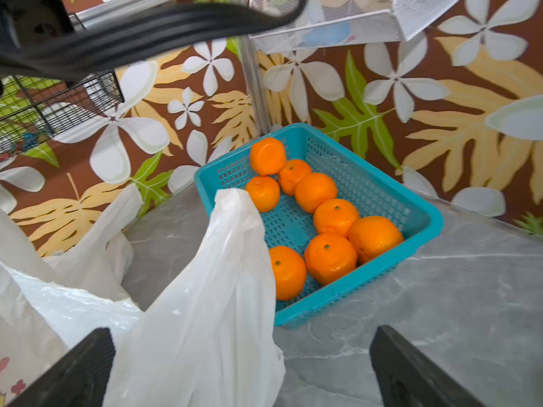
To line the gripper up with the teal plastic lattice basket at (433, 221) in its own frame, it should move 23.2 cm right and 8.5 cm down.
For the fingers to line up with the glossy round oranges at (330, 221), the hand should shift 14.4 cm right.
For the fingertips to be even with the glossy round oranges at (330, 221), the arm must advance 30.2 cm.
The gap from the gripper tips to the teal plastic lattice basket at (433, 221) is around 32.4 cm.
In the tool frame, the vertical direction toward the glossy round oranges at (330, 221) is down.
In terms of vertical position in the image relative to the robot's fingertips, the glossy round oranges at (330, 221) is further up.
